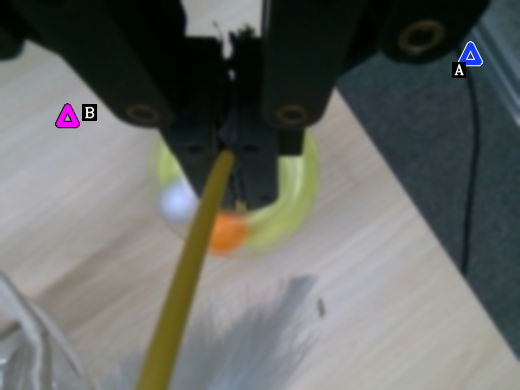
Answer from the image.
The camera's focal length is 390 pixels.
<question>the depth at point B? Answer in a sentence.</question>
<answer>In camera coordinates, point B has a depth of 11.8 in.</answer>
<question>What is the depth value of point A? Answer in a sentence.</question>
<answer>The photo places point A at a depth of 39.3 in.</answer>
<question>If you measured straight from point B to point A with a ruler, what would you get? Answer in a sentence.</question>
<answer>The estimated distance from point A to point B is 40.5 in.</answer>
